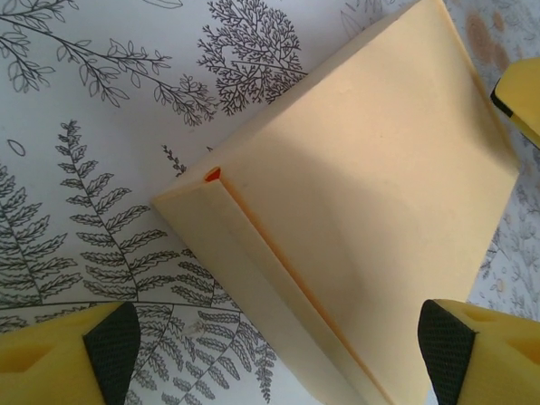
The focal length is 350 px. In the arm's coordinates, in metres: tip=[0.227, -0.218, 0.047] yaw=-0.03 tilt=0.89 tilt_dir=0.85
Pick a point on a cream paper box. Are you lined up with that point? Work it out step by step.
Cream paper box: at (350, 207)
Where the gripper would land if lowered vertically: (270, 315)
Gap right in the image: about 0.022 m
Gap up in the image: about 0.031 m
Image right, in the arm's axes = (cos(yaw), sin(yaw)) = (cos(-0.03), sin(-0.03)) = (1.000, -0.030)
Image up, in the arm's axes = (-sin(yaw), cos(yaw)) = (0.030, 1.000)
Move = gap right * image right + gap up * image up = 0.022 * (1.000, -0.030) + 0.031 * (0.030, 1.000) = (0.023, 0.030) m
Target = tip + move = (0.227, -0.218) + (0.023, 0.030) = (0.250, -0.188) m
Distance to move = sqrt(0.023^2 + 0.030^2) = 0.038 m
Lined up (within 0.02 m)? 0.038 >= 0.02, so no
